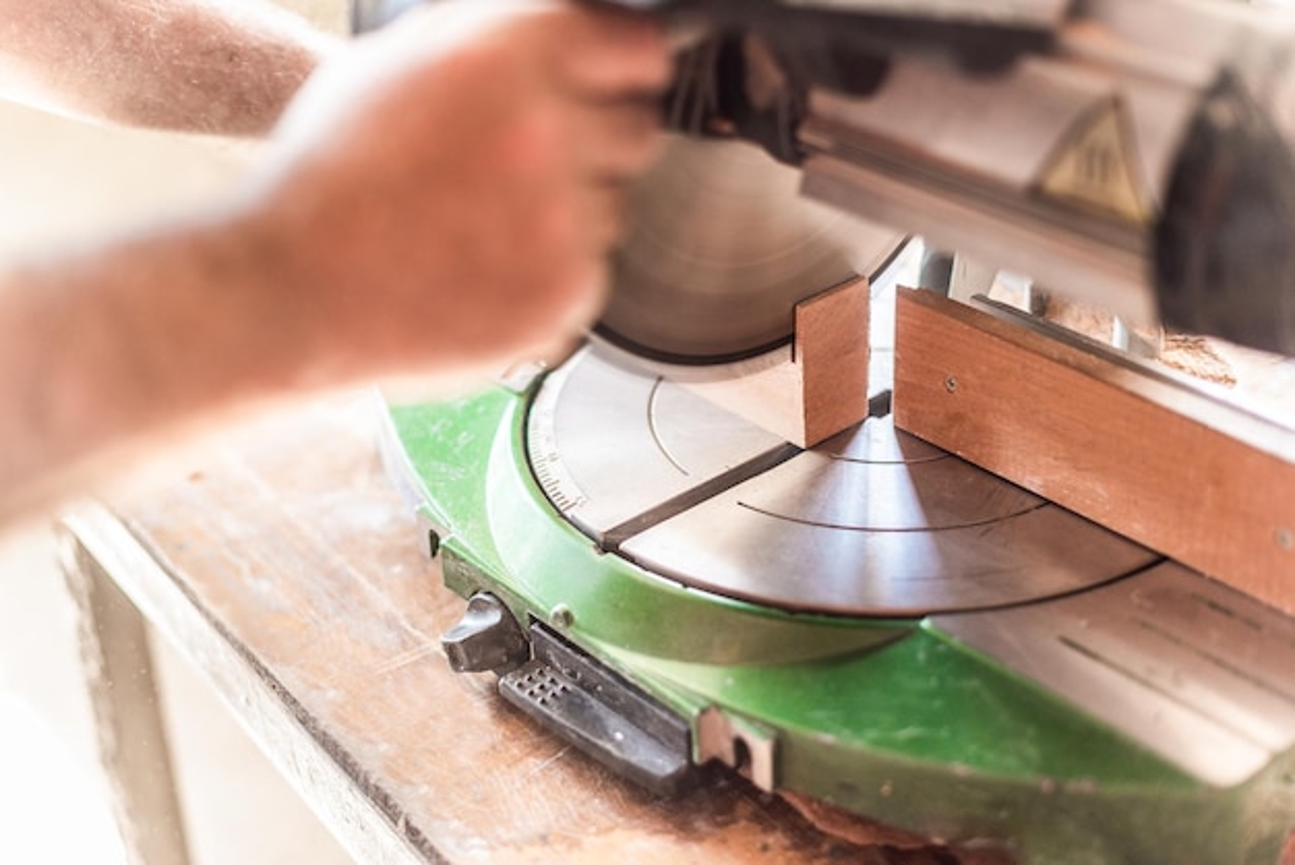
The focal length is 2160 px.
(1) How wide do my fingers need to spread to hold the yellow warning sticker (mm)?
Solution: 52 mm.
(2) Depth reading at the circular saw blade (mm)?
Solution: 1294 mm.
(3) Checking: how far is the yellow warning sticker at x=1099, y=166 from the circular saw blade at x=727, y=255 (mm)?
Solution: 300 mm.
